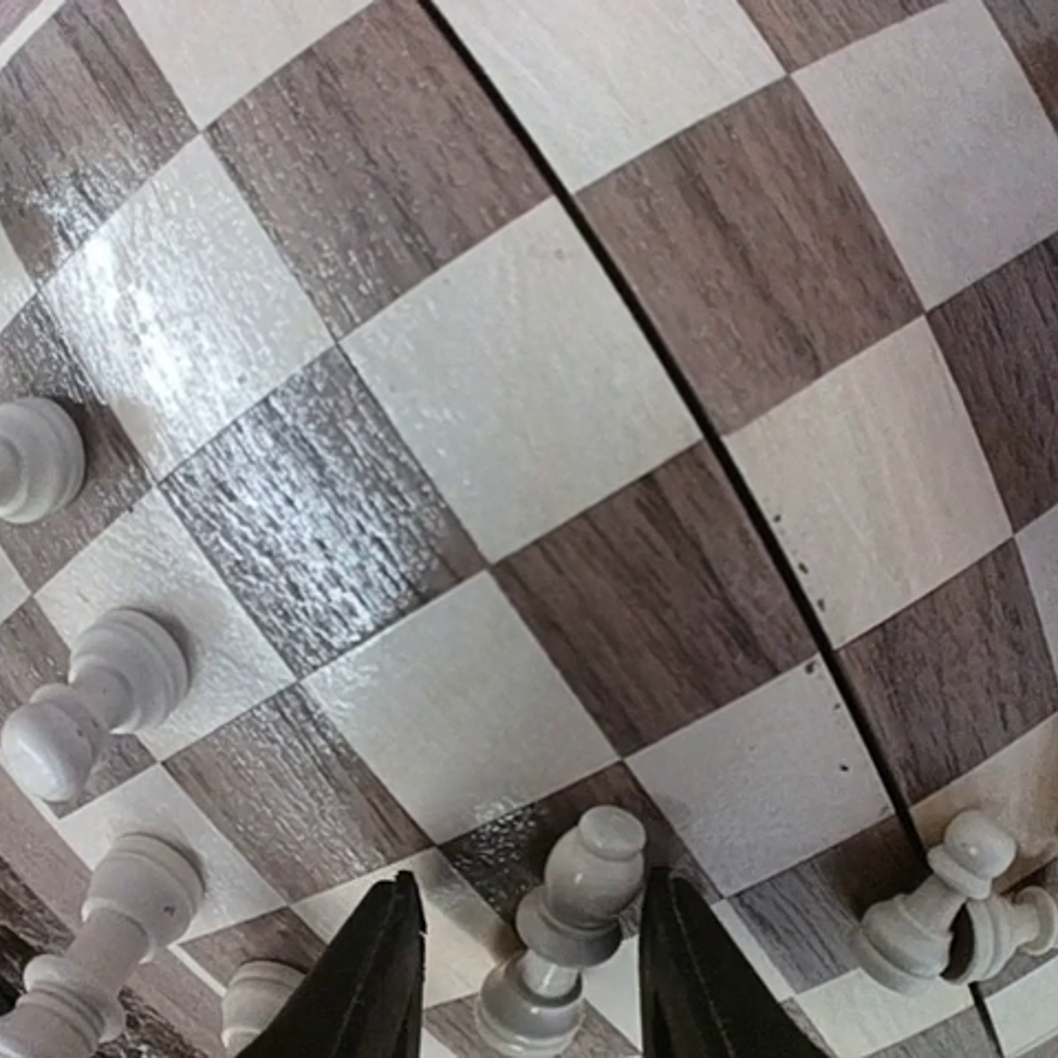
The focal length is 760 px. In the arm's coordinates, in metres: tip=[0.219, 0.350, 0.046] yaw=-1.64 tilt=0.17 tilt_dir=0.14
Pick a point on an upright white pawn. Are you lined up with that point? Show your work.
Upright white pawn: pixel (567, 907)
Where the gripper would land: (531, 914)
Offset right in the picture ≈ 0.005 m
Offset up in the picture ≈ 0.006 m
Picture right, in the arm's axes = (cos(yaw), sin(yaw)) = (cos(-1.64), sin(-1.64)) = (-0.069, -0.998)
Picture up, in the arm's axes = (-sin(yaw), cos(yaw)) = (0.998, -0.069)
Move = offset right × picture right + offset up × picture up = 0.005 × (-0.069, -0.998) + 0.006 × (0.998, -0.069) = (0.006, -0.005) m
Target = tip + move = (0.219, 0.350) + (0.006, -0.005) = (0.225, 0.345) m
Distance to move = √(0.006² + (-0.005)²) = 0.008 m
Lined up (within 0.02 m)? 0.008 < 0.02, so yes
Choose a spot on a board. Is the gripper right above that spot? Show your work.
Board: pixel (505, 378)
Where the gripper would land: (531, 914)
Offset right in the picture ≈ -0.003 m
Offset up in the picture ≈ 0.070 m
Picture right, in the arm's axes = (cos(yaw), sin(yaw)) = (cos(-1.64), sin(-1.64)) = (-0.069, -0.998)
Picture up, in the arm's axes = (-sin(yaw), cos(yaw)) = (0.998, -0.069)
Move = offset right × picture right + offset up × picture up = -0.003 × (-0.069, -0.998) + 0.070 × (0.998, -0.069) = (0.070, -0.002) m
Target = tip + move = (0.219, 0.350) + (0.070, -0.002) = (0.289, 0.348) m
Distance to move = √(0.070² + (-0.002)²) = 0.070 m
Lined up (within 0.02 m)? 0.070 ≥ 0.02, so no
